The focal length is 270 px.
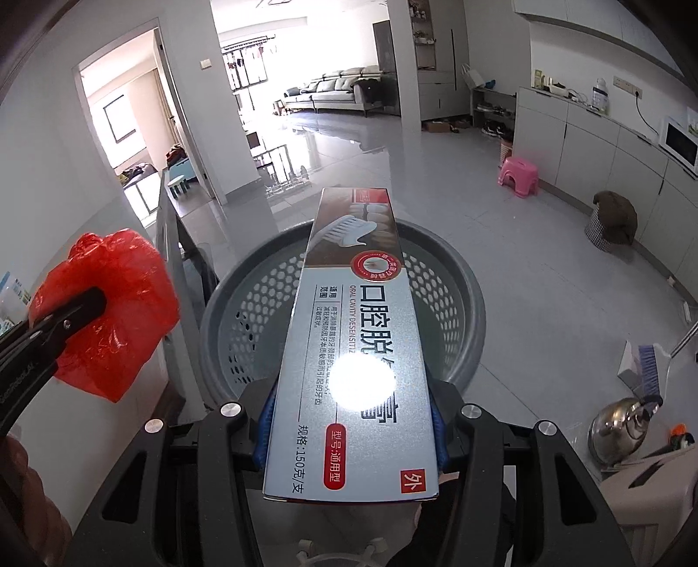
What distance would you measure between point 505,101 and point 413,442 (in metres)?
4.086

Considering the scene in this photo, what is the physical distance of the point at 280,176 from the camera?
2290 mm

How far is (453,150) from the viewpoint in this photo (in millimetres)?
2268

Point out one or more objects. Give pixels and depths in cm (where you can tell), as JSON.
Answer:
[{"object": "kettle", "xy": [620, 430]}, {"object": "basket", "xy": [244, 305], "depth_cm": 32.3}, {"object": "brush", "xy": [646, 362]}, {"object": "long toothpaste box", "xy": [349, 349], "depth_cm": 9.9}]

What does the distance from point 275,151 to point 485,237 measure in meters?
2.774

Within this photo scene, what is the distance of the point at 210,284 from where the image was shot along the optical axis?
2.516 ft

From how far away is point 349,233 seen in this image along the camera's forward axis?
0.511 feet

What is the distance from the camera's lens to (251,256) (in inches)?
12.24

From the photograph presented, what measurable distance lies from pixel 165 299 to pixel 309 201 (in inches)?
72.39

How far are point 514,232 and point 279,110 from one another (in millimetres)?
6115

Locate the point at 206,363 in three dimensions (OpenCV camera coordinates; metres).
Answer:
(-0.135, 0.063, 0.220)

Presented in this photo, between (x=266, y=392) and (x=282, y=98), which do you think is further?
(x=282, y=98)

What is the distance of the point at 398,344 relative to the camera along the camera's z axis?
3.93 inches

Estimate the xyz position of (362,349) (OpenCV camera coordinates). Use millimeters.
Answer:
(4, 20, 99)

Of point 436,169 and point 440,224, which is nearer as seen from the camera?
point 440,224

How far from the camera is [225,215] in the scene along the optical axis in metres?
1.957

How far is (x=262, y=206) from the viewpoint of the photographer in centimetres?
191.8

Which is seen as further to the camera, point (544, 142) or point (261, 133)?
point (261, 133)
